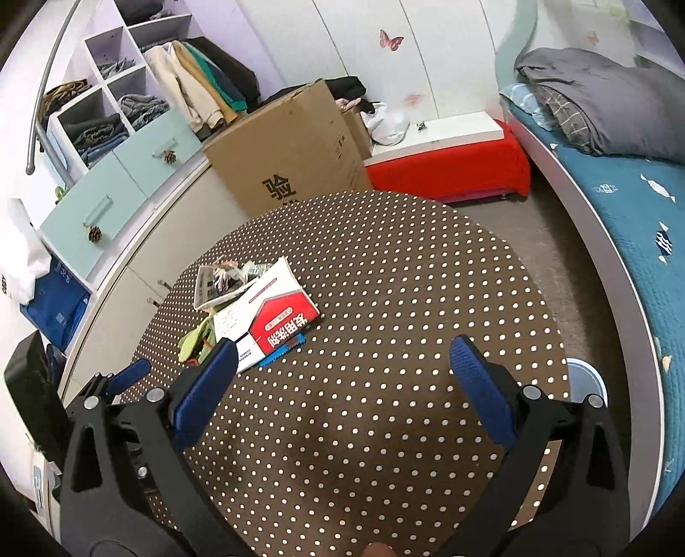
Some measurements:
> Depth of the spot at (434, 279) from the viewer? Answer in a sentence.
The image puts the spot at (434, 279) at a depth of 8.5 in.
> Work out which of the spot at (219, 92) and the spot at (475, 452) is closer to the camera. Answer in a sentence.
Of the spot at (475, 452) and the spot at (219, 92), the one nearer the lens is the spot at (475, 452).
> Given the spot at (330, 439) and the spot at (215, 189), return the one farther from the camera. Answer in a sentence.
Of the spot at (330, 439) and the spot at (215, 189), the more distant from the viewpoint is the spot at (215, 189).
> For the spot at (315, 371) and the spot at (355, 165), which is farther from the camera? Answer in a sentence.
Ranking the spot at (315, 371) and the spot at (355, 165) by depth, the farther comes out as the spot at (355, 165).
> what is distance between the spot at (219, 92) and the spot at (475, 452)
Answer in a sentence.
Going straight from the spot at (219, 92) to the spot at (475, 452) covers 51.3 in.
